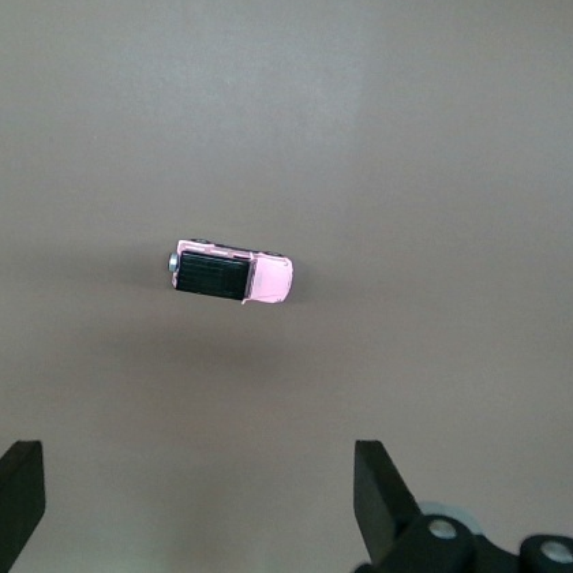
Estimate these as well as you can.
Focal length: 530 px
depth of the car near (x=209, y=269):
533 mm
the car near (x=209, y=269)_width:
52 mm
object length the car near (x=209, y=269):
129 mm
